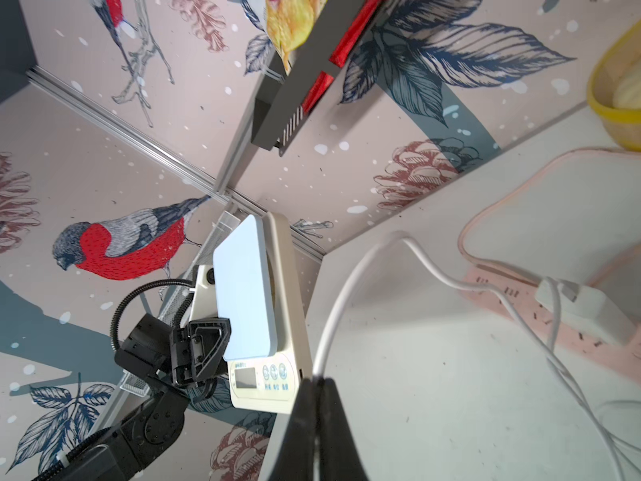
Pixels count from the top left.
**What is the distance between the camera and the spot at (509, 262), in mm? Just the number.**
385

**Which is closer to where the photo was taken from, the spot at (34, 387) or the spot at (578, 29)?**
spot at (578, 29)

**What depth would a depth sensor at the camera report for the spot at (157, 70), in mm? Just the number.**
609

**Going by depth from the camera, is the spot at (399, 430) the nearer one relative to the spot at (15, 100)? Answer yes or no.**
yes

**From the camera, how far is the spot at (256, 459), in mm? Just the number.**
715

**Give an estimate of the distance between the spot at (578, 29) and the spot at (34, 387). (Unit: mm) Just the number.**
1111

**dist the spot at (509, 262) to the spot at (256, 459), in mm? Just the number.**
748

